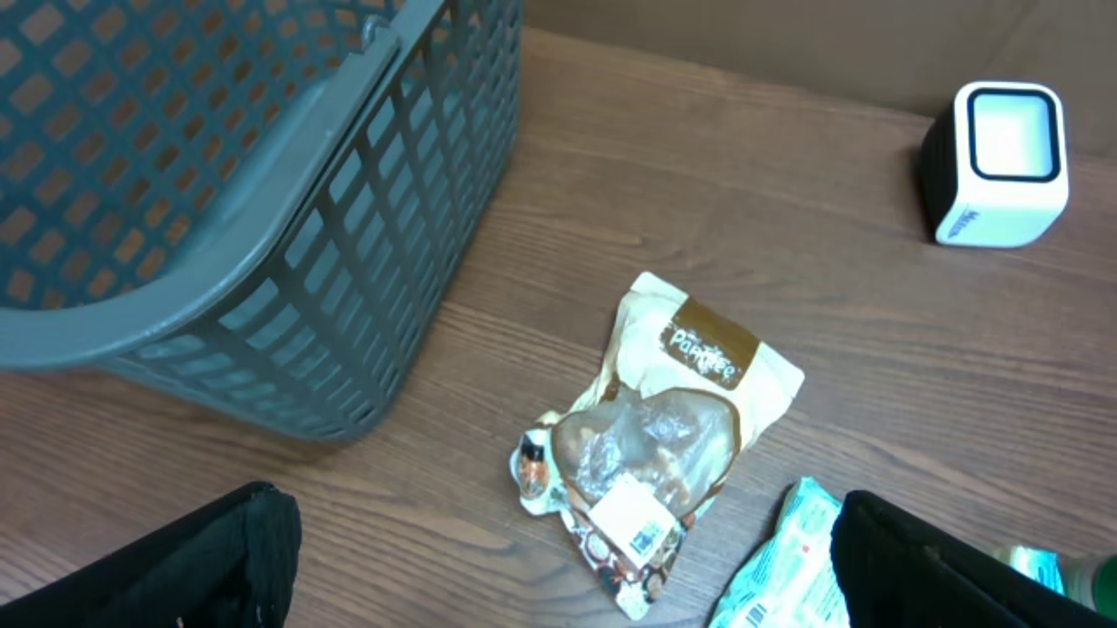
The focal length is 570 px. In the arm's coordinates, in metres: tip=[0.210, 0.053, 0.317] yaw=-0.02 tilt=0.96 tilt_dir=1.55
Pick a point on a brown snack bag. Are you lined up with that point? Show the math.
Brown snack bag: at (622, 463)
Where the gripper would land if lowered vertically: (553, 600)
Offset right in the picture: about 0.046 m
Offset up in the picture: about 0.084 m
Picture right, in the arm's axes = (cos(yaw), sin(yaw)) = (cos(-0.02), sin(-0.02)) = (1.000, -0.020)
Picture up, in the arm's axes = (-sin(yaw), cos(yaw)) = (0.020, 1.000)
Move = offset right * picture right + offset up * picture up = 0.046 * (1.000, -0.020) + 0.084 * (0.020, 1.000) = (0.048, 0.083) m
New position = tip + move = (0.210, 0.053) + (0.048, 0.083) = (0.258, 0.136) m
Length of the move = sqrt(0.048^2 + 0.083^2) = 0.096 m
Lined up (within 0.02 m)? 0.096 >= 0.02, so no
